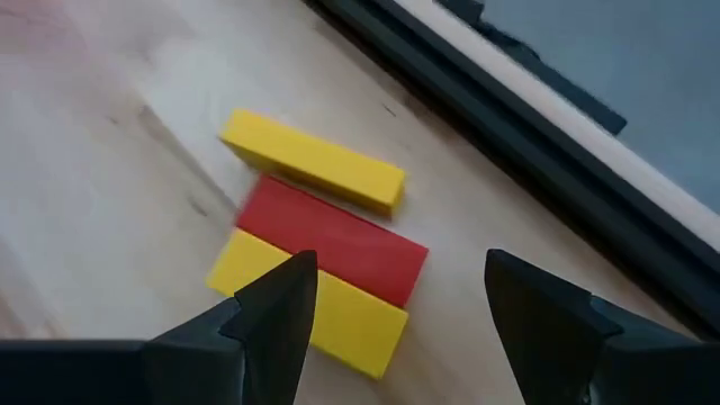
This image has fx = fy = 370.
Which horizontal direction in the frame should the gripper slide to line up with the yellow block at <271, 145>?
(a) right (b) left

b

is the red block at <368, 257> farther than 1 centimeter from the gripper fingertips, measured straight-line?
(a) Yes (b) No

a

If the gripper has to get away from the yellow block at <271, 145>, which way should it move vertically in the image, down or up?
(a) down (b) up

a

